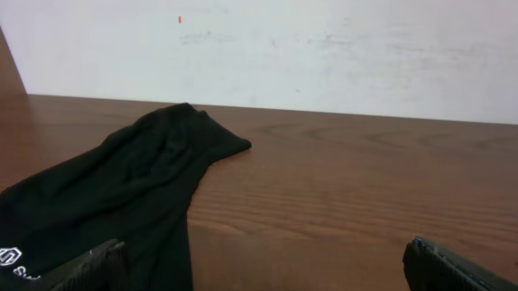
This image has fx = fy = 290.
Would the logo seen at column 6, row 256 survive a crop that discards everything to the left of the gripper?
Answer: No.
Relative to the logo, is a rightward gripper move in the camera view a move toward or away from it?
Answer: Away from.
